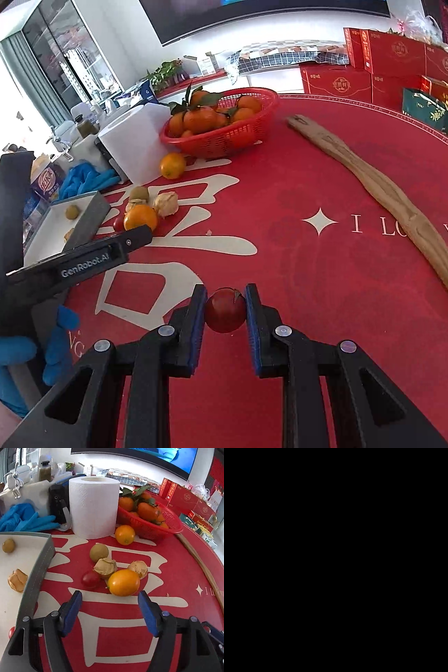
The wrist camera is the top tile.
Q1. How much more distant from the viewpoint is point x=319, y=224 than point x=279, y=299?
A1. 25 mm

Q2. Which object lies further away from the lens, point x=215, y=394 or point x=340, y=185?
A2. Point x=340, y=185

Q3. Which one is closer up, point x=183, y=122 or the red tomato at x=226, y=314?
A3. The red tomato at x=226, y=314

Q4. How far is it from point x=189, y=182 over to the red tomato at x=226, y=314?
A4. 189 mm

